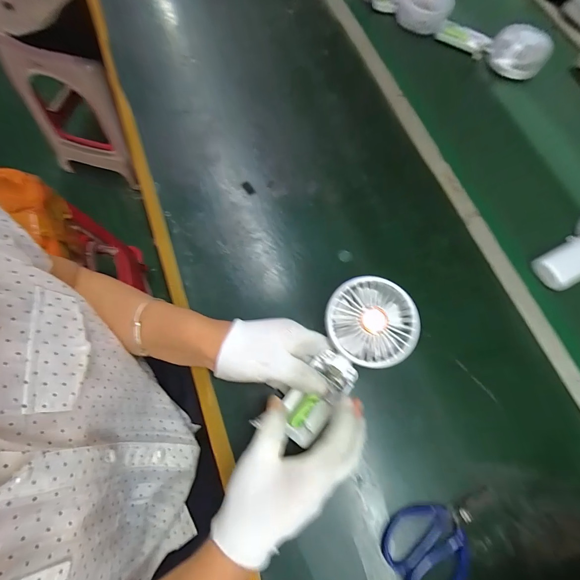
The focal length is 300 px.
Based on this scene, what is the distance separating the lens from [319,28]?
1.677 ft

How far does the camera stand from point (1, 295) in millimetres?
209

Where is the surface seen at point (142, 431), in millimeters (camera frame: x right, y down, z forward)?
(-169, 162, 346)

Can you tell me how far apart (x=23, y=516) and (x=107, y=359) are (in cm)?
13.2

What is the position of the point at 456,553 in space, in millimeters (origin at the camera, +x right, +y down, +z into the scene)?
(163, 258, 297)

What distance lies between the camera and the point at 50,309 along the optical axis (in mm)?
244

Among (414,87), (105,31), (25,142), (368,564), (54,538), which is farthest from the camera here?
(25,142)

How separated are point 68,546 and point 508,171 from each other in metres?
0.88

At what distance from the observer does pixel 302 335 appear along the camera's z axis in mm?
313

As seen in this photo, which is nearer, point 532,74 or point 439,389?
point 439,389

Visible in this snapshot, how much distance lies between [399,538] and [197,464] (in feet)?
0.80

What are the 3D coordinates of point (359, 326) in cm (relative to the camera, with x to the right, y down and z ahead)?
(6.8, 3.6, 30.0)

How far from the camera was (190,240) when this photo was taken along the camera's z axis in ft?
1.32

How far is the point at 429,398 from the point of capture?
1.127ft

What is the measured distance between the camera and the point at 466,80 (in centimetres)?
56.9

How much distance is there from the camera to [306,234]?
410 mm

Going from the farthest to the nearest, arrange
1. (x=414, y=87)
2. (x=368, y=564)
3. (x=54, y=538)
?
1. (x=414, y=87)
2. (x=368, y=564)
3. (x=54, y=538)

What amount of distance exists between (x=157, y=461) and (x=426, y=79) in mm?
777

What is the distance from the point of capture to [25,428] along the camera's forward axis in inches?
8.23

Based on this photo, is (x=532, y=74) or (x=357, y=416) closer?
(x=357, y=416)

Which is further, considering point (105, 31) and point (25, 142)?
point (25, 142)

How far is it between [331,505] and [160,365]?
25.8 cm

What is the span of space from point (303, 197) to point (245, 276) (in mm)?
141
